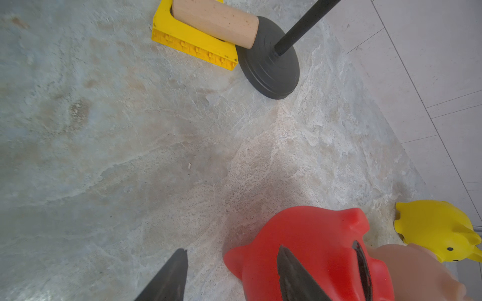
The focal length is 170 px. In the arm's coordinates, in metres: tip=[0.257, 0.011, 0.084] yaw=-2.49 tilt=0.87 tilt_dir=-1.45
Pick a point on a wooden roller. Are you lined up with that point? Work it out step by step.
Wooden roller: at (220, 20)
Where the gripper would land, going straight down: (193, 234)
Offset right in the picture ≈ 0.005 m
Offset up in the picture ≈ 0.200 m
Picture right, in the arm's axes = (cos(yaw), sin(yaw)) = (cos(-2.49), sin(-2.49)) = (-0.795, -0.606)
Picture up, in the arm's axes = (-sin(yaw), cos(yaw)) = (0.606, -0.795)
Move = offset right × picture right + offset up × picture up = 0.005 × (-0.795, -0.606) + 0.200 × (0.606, -0.795) = (0.117, -0.162) m
Target = tip + move = (0.257, 0.011) + (0.117, -0.162) = (0.374, -0.151) m
Length of the move = √(0.117² + (-0.162)²) = 0.200 m
Lined up (within 0.02 m)? 0.200 ≥ 0.02, so no
